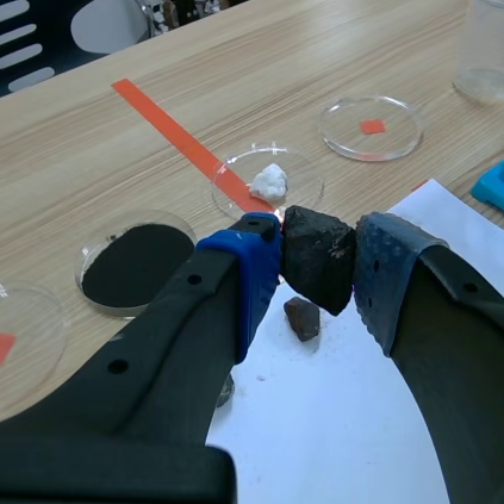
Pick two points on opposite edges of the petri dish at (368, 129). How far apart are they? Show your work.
Physical size ≈ 9.2 cm
Edge pixels: (319, 128), (422, 128)
Size in the image = 422 - 319 = 103 px
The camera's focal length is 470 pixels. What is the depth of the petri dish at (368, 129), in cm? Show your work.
Distance from the camera = focal length · physical size / size in the image = 470 · 9.2 / 103 = 42.0 cm
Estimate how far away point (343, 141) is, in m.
0.417
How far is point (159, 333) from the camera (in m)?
0.085
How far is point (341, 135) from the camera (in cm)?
42.3
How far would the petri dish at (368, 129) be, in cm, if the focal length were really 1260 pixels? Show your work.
Distance from the camera = focal length · physical size / size in the image = 1260 · 9.2 / 103 = 112.5 cm
